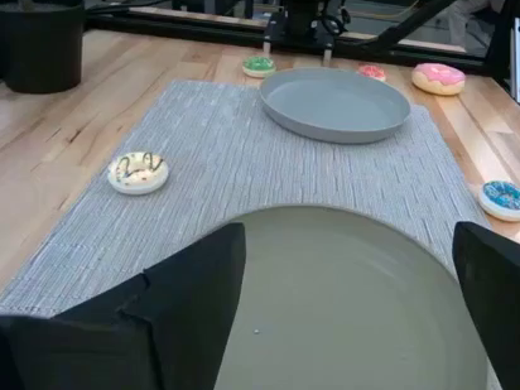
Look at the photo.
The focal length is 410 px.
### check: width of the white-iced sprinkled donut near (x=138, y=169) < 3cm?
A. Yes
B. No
B

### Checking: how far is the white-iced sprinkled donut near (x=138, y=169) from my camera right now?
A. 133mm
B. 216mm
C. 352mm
C

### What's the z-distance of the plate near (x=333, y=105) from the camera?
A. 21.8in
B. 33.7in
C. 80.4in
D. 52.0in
A

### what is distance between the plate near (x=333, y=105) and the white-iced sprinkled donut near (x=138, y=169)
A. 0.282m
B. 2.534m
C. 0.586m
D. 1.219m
A

